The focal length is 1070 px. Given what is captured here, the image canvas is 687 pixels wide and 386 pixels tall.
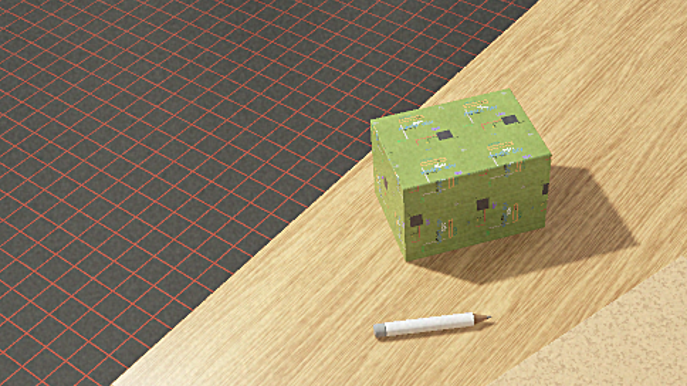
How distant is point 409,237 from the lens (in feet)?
2.93

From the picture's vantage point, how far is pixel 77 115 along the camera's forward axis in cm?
214.3

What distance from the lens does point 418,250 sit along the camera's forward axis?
905 mm

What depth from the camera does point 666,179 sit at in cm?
96.4

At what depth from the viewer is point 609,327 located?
773 millimetres

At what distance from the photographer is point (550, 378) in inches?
29.28

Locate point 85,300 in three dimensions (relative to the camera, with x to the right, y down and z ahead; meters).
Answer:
(-0.432, 0.180, 1.780)

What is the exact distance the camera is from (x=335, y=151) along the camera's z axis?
2013 mm

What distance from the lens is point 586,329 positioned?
0.77 metres

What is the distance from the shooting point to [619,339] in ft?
2.51
